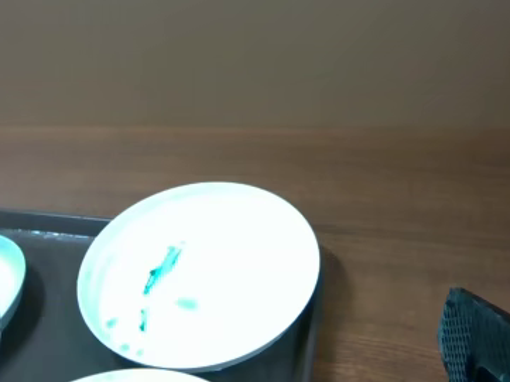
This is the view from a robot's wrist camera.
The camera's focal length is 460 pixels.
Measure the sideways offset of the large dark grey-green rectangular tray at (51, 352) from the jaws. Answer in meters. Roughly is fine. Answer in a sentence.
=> The side-to-side move that centers the gripper on the large dark grey-green rectangular tray at (51, 352) is 0.12 m to the left.
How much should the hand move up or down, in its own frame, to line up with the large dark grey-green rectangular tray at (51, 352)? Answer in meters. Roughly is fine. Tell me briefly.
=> Move the gripper 0.20 m down.
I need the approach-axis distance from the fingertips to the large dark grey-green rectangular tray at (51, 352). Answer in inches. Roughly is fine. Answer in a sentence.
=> Moving straight along its axis, the tool tip reaches the level of the large dark grey-green rectangular tray at (51, 352) after 6 in.
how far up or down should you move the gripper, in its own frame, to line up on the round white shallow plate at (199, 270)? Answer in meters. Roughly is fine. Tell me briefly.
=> Go 0.18 m down.
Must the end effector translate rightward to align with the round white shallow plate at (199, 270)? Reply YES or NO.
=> NO
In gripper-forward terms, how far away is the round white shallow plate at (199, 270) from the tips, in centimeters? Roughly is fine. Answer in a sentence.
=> The approach-axis offset between the TCP and the round white shallow plate at (199, 270) is 22 cm.
